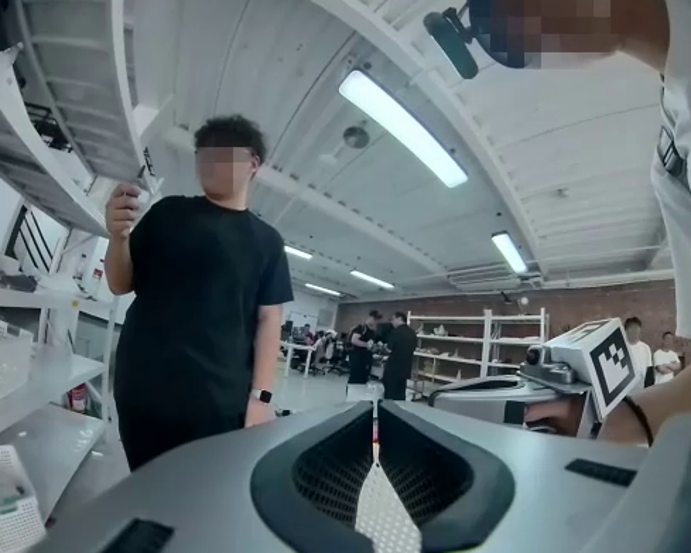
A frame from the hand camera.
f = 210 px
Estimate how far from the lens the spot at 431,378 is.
about 4.04 meters
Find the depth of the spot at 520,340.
about 2.88 meters
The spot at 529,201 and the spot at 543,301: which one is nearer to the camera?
the spot at 529,201
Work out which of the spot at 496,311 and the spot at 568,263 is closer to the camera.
the spot at 568,263
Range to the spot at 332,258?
about 5.15 meters
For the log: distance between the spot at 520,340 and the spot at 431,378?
about 2.01 meters
